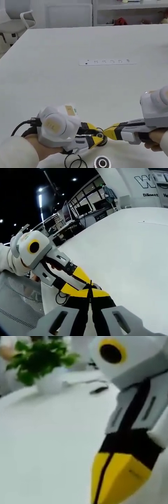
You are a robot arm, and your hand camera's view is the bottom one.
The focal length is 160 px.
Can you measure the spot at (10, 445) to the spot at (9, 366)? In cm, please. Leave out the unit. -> 52.7
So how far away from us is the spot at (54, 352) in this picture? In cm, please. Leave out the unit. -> 67.9
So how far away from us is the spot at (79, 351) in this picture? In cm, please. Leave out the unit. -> 485.1
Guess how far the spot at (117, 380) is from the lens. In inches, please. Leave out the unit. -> 6.6
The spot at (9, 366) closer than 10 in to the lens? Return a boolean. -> false
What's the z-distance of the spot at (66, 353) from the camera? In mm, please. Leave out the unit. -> 732
